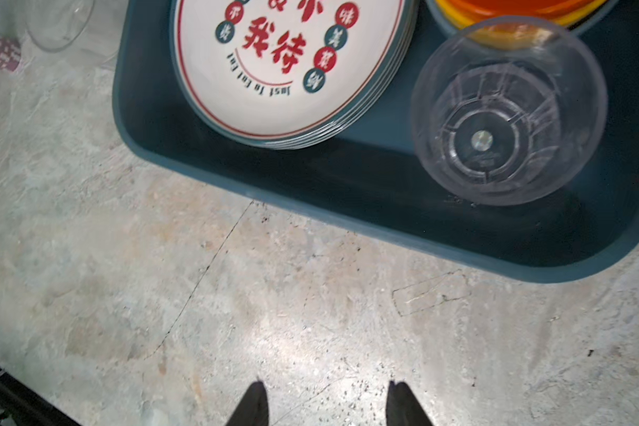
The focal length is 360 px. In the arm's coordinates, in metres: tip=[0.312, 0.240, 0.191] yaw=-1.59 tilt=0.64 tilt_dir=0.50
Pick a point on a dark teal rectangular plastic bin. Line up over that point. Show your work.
Dark teal rectangular plastic bin: at (358, 182)
Spot straight below the gripper: (406, 288)
Error right in the picture: about -0.033 m
Error up in the picture: about 0.075 m
Picture right, in the arm's axes = (cos(yaw), sin(yaw)) = (cos(-1.59), sin(-1.59)) = (-0.019, -1.000)
Picture up, in the arm's axes = (-sin(yaw), cos(yaw)) = (1.000, -0.019)
Move = error right * picture right + error up * picture up = -0.033 * (-0.019, -1.000) + 0.075 * (1.000, -0.019) = (0.076, 0.032) m
New position = tip + move = (0.312, 0.240) + (0.076, 0.032) = (0.388, 0.272) m
Length of the move = sqrt(0.076^2 + 0.032^2) = 0.082 m
Lined up before the move (within 0.02 m)? 0.082 >= 0.02, so no
